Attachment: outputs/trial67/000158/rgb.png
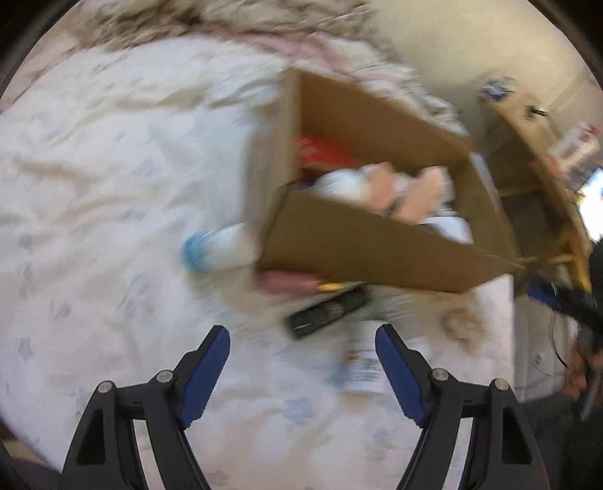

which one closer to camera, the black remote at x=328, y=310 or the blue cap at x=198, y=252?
blue cap
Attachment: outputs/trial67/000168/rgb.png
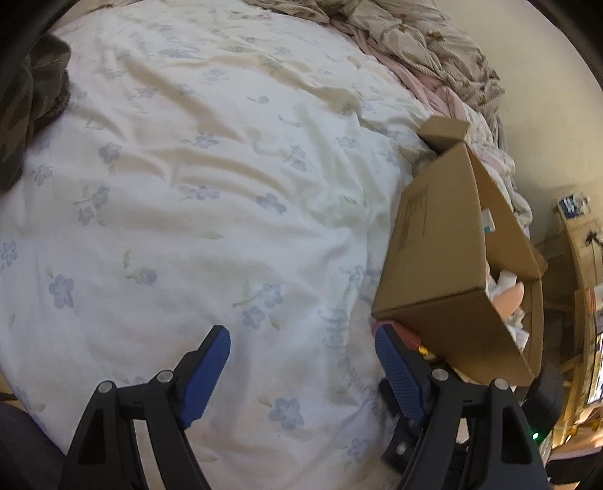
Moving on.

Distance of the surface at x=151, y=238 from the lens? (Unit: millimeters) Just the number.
126
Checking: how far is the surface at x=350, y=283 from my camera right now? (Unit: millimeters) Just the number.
178
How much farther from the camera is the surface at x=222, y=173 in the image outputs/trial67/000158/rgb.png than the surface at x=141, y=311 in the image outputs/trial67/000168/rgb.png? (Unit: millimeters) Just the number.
89
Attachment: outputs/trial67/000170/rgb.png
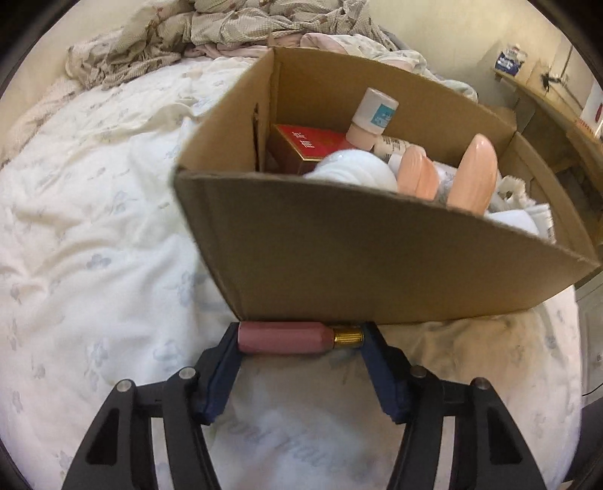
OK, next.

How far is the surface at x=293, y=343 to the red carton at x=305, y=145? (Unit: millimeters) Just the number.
131
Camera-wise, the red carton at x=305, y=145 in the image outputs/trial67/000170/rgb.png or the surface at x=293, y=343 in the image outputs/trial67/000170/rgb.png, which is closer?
surface at x=293, y=343 in the image outputs/trial67/000170/rgb.png
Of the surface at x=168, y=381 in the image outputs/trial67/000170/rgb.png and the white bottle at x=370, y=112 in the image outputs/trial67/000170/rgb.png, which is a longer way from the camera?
white bottle at x=370, y=112 in the image outputs/trial67/000170/rgb.png
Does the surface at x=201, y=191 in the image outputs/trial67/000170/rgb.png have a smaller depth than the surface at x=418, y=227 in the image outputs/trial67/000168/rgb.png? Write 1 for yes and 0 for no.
1
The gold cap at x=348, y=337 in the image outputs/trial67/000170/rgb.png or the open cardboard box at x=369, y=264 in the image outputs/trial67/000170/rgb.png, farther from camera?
gold cap
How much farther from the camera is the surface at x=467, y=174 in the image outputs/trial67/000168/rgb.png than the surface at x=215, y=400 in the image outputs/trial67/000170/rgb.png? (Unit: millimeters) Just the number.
90
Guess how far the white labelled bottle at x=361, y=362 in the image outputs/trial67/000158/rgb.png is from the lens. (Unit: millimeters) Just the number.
160
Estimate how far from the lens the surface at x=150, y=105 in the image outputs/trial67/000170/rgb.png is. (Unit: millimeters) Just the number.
239
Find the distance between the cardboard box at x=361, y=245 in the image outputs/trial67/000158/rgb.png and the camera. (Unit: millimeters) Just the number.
143
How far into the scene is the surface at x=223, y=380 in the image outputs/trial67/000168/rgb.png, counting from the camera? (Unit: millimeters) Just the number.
122
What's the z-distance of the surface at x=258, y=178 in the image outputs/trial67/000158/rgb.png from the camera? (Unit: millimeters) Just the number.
216
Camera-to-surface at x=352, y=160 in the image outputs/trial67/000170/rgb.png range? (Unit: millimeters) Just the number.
84
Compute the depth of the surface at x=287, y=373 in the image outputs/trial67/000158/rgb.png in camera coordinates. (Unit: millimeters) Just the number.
156
